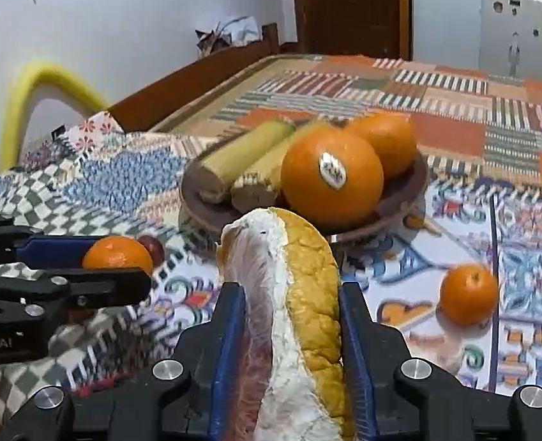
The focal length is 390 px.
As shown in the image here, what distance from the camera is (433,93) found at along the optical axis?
96.7cm

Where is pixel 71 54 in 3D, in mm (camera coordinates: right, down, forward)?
(-764, -619, 1268)

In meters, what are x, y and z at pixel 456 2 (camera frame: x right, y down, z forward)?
(0.948, -1.106, 1.637)

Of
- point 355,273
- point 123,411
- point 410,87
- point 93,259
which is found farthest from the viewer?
point 410,87

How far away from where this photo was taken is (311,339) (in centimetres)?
9.9

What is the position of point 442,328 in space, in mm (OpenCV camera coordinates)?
(93, 60, 196)

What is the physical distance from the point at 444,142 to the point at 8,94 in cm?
131.9

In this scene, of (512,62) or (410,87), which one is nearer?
(410,87)

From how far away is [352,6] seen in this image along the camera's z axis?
7.952 ft

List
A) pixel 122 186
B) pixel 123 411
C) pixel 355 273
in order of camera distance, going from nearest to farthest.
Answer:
pixel 123 411, pixel 355 273, pixel 122 186

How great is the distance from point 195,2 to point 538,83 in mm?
1662

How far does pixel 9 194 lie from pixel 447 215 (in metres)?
0.48

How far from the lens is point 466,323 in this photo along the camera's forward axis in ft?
0.61

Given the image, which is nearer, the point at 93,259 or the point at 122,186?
the point at 93,259

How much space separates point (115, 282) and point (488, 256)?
0.22 m

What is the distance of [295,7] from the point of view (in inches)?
103.00

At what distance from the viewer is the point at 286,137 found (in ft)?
1.09

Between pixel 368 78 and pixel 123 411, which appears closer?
pixel 123 411

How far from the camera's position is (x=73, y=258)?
189 millimetres

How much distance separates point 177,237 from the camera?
29.0 cm

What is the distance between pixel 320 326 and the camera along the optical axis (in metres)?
0.10

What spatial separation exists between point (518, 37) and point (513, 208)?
5.000ft

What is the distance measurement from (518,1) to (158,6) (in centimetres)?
160.6
